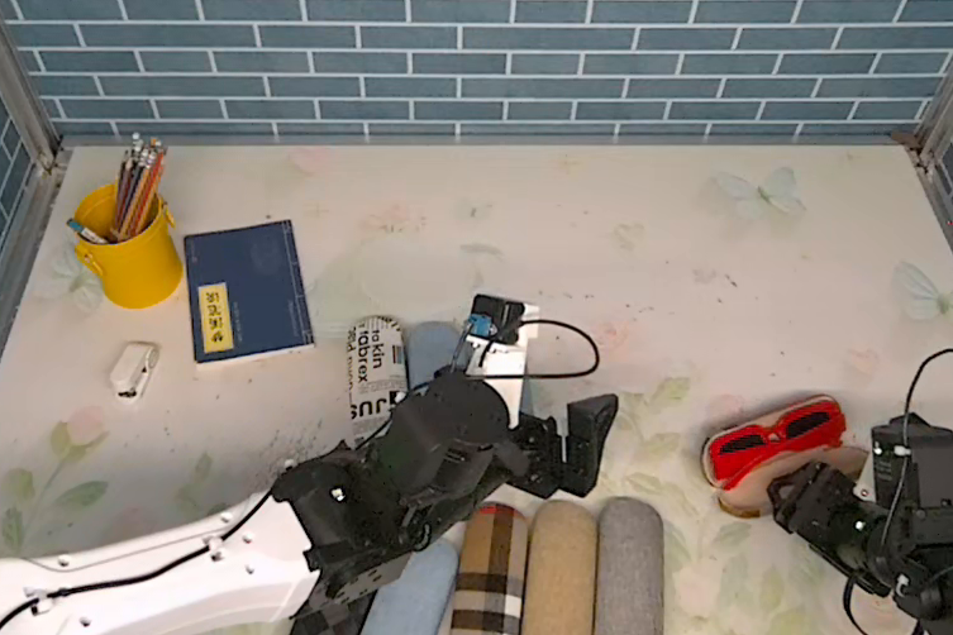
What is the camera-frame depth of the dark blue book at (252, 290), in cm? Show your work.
Real size ≈ 13.3 cm
Opposite edges: (192, 297), (311, 284)
Size in pixels = sqrt((311 - 192)^2 + (297 - 284)^2) = 120 px
Focal length ≈ 930 px
Depth = focal length * real size / size in pixels = 930 * 13.3 / 120 = 103.1 cm
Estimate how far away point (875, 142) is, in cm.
128.3
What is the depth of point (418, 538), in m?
0.618
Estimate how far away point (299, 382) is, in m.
1.013
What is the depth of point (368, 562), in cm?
57.0
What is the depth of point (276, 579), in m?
0.530
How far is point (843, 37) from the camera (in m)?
1.143
